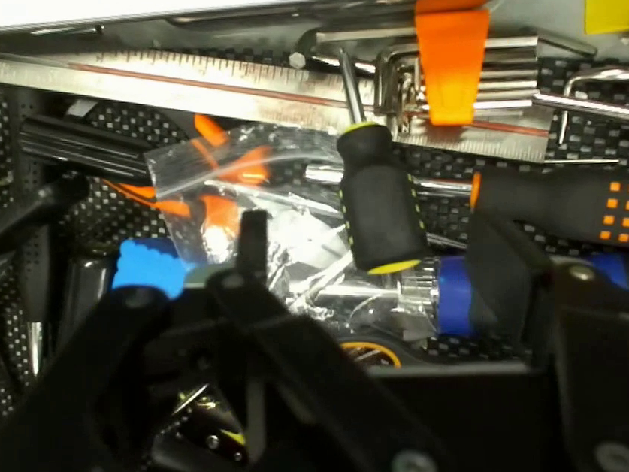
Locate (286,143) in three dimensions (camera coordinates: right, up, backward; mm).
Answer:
(-15, 49, -287)

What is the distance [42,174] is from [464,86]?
237mm

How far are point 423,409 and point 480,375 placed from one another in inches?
0.52

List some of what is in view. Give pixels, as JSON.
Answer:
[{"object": "screwdriver", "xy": [379, 207]}]

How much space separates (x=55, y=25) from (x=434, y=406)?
10.12 inches

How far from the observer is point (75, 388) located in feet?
0.285

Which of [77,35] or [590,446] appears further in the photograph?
[77,35]

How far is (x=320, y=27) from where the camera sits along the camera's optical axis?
27.3 centimetres

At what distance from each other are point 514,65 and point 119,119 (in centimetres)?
21.2

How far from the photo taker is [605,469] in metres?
0.069

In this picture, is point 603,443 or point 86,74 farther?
point 86,74

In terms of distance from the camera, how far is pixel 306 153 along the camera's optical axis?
28.5 centimetres

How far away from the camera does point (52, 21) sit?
0.255 metres

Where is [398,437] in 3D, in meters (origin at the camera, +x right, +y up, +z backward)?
(0.011, -0.026, -0.072)

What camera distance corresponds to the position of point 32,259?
322mm

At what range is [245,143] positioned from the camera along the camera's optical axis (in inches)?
11.56

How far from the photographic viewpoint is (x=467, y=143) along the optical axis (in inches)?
10.32

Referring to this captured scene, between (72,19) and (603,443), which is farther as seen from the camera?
(72,19)
